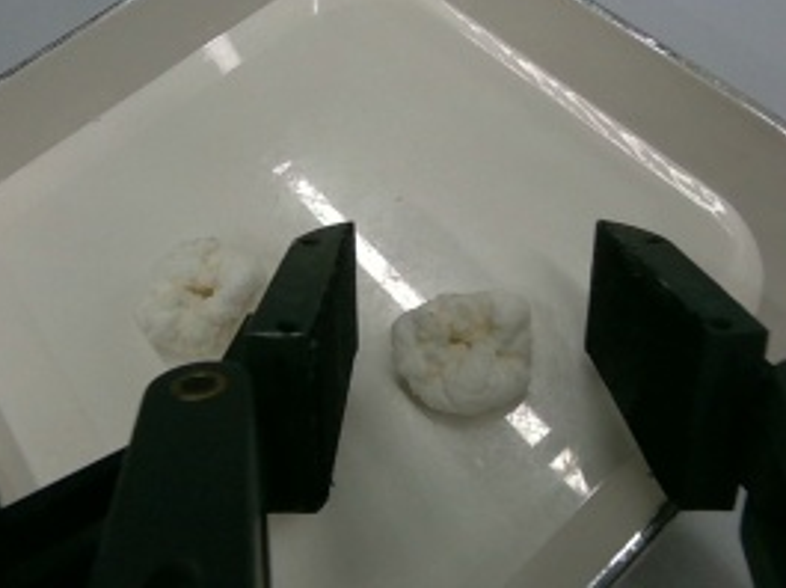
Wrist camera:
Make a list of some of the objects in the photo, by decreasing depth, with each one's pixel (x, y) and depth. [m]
white cotton ball: [203, 289], 0.117 m
white cotton ball: [467, 354], 0.107 m

